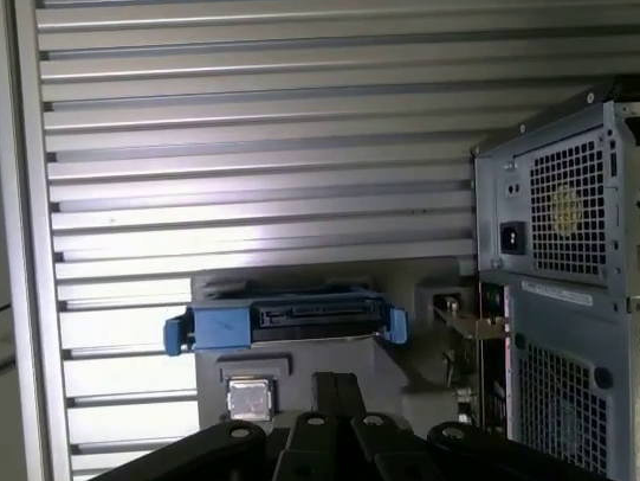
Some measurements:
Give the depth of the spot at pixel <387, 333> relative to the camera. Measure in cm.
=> 22.6 centimetres.
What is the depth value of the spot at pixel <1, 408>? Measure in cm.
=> 115.1 centimetres.
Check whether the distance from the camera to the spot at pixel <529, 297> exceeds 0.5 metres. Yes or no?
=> No.
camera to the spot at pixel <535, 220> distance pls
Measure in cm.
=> 31.8 centimetres.
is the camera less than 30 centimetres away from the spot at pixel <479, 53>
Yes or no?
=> No.
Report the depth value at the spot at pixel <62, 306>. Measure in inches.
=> 14.4 inches.
